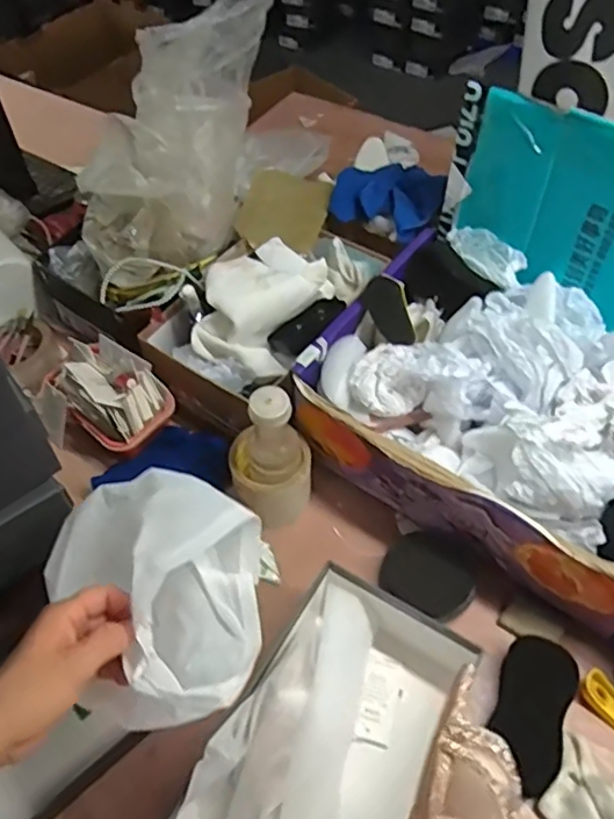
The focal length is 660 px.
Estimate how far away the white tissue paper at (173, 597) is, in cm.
48.3
